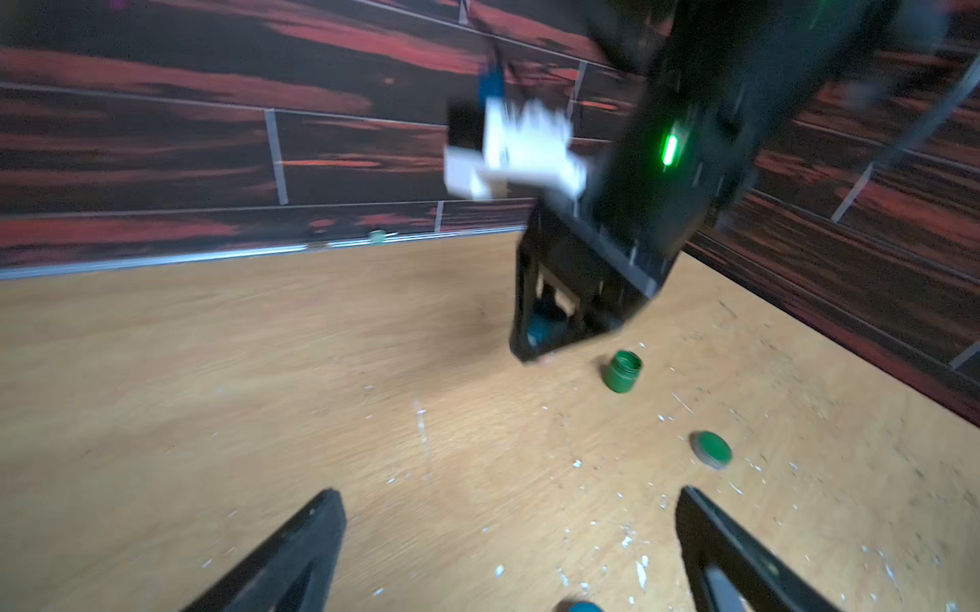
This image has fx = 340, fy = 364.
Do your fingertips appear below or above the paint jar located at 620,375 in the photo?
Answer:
below
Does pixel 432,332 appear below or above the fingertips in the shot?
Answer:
above
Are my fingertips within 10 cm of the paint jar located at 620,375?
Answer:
no
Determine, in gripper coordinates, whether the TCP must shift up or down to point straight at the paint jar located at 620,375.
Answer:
down
